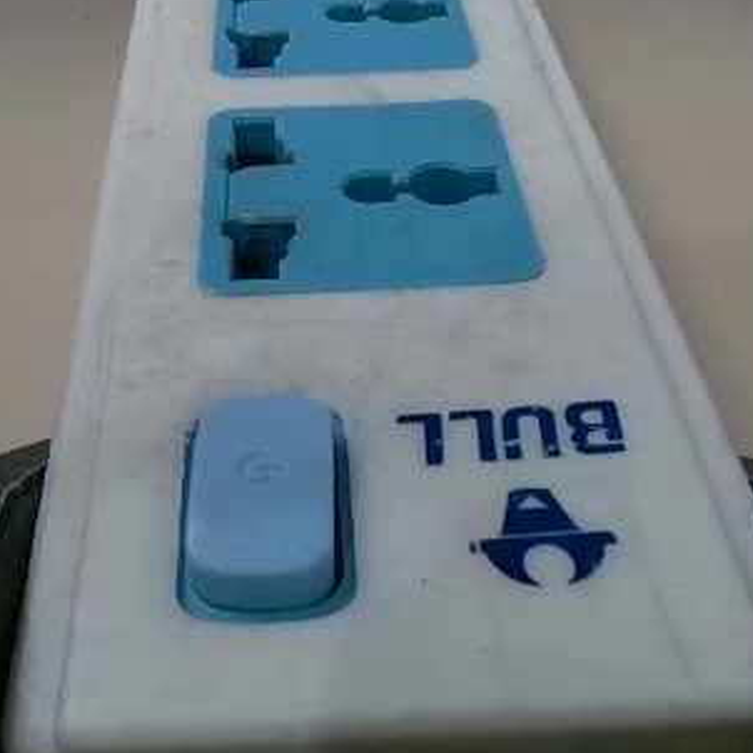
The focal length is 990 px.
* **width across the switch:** 1.1 cm
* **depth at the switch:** 7.1 cm
